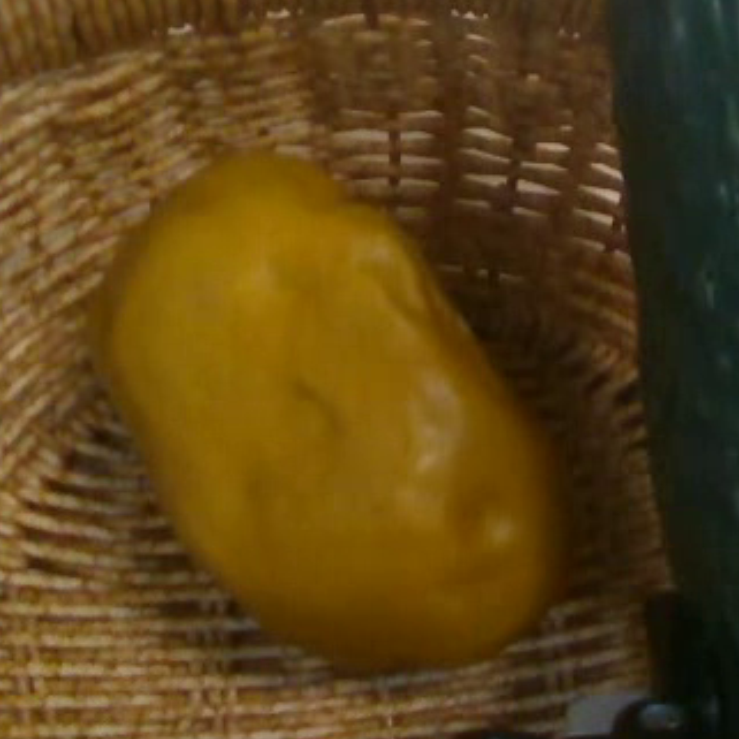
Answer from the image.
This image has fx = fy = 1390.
Question: What's the real length of the yellow-orange potato at x=325, y=440, longest dimension?
A) 17 centimetres
B) 35 centimetres
C) 4 centimetres
D) 9 centimetres
Answer: D

Question: Tell me the width of the yellow-orange potato at x=325, y=440 in the real world.
A) 2 centimetres
B) 9 centimetres
C) 3 centimetres
D) 5 centimetres
Answer: D

Question: What distance separates the yellow-orange potato at x=325, y=440 from the camera?
A) 10 centimetres
B) 21 centimetres
C) 5 centimetres
Answer: B

